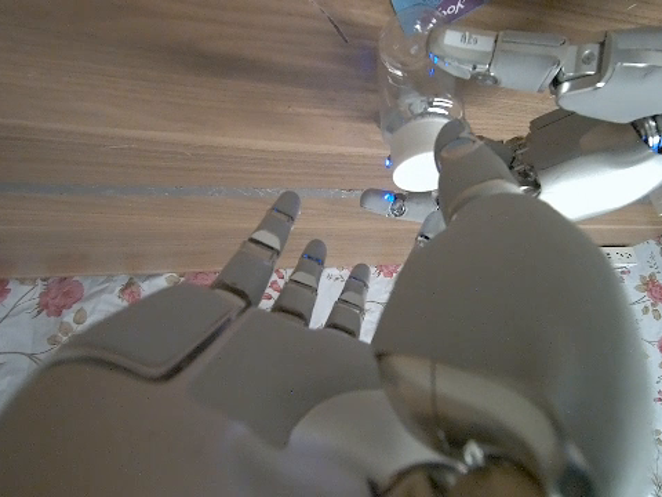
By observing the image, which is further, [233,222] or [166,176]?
[233,222]

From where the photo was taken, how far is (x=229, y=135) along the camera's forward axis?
30.1 cm

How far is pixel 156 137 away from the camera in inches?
11.73

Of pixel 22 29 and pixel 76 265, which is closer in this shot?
pixel 22 29

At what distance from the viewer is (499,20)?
0.215 m

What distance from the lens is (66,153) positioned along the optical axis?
1.017 feet

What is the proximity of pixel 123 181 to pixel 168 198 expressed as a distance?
0.044m

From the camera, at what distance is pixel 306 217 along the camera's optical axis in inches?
17.67

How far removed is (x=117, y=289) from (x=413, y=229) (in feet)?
1.711

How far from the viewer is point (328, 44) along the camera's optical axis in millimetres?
229

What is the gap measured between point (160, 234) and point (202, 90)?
0.259 m

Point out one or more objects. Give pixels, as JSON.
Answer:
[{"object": "white cap", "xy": [411, 156]}]

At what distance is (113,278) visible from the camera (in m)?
0.577

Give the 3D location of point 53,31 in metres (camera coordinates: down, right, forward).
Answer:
(-0.124, -0.170, 0.216)

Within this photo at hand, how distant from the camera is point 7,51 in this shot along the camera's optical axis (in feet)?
0.745

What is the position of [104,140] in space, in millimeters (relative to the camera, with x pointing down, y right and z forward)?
(-87, -196, 298)

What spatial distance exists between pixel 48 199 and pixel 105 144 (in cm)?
12.5

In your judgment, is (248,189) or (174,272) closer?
(248,189)
